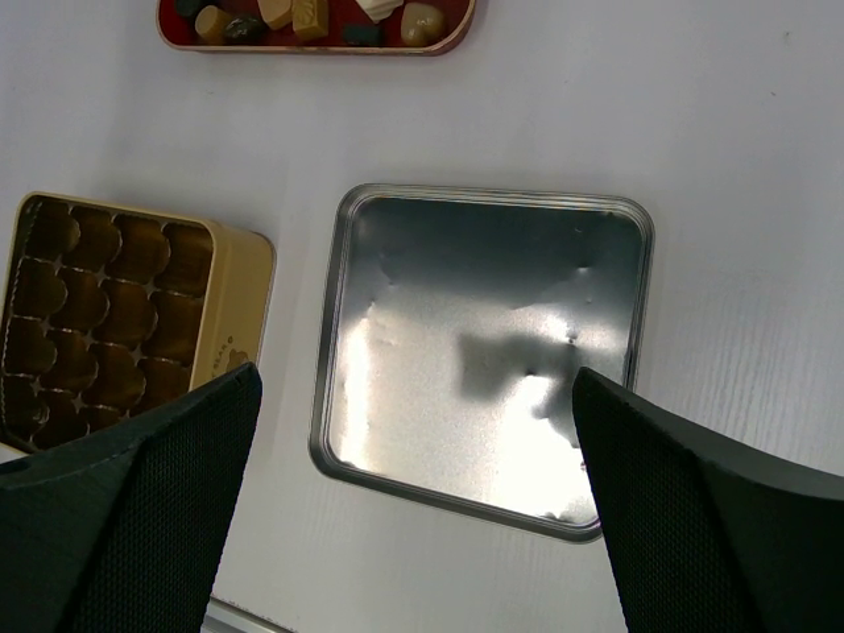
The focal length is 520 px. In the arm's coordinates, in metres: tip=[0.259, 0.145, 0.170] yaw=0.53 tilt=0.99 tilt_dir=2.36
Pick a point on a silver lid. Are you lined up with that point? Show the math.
Silver lid: pixel (488, 342)
Spot straight below the gripper: (516, 364)
Offset right in the image ≈ -0.016 m
Offset up in the image ≈ 0.013 m
Image right, in the arm's axes = (cos(yaw), sin(yaw)) = (cos(0.53), sin(0.53)) = (0.863, 0.506)
Image up, in the arm's axes = (-sin(yaw), cos(yaw)) = (-0.506, 0.863)
Move = offset right × image right + offset up × image up = -0.016 × (0.863, 0.506) + 0.013 × (-0.506, 0.863) = (-0.020, 0.003) m
Target = tip + move = (0.259, 0.145) + (-0.020, 0.003) = (0.239, 0.148) m
Distance to move = √((-0.020)² + 0.003²) = 0.02022 m
Lined up (within 0.02 m)? 0.02022 ≥ 0.02, so no
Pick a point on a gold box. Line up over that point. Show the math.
Gold box: pixel (118, 317)
Spot straight below the gripper: (516, 364)
Offset right in the image ≈ -0.250 m
Offset up in the image ≈ 0.027 m
Image right, in the arm's axes = (cos(yaw), sin(yaw)) = (cos(0.53), sin(0.53)) = (0.863, 0.506)
Image up, in the arm's axes = (-sin(yaw), cos(yaw)) = (-0.506, 0.863)
Move = offset right × image right + offset up × image up = -0.250 × (0.863, 0.506) + 0.027 × (-0.506, 0.863) = (-0.229, -0.103) m
Target = tip + move = (0.259, 0.145) + (-0.229, -0.103) = (0.030, 0.042) m
Distance to move = √((-0.229)² + (-0.103)²) = 0.251 m
Already lined up (within 0.02 m)? 0.251 ≥ 0.02, so no
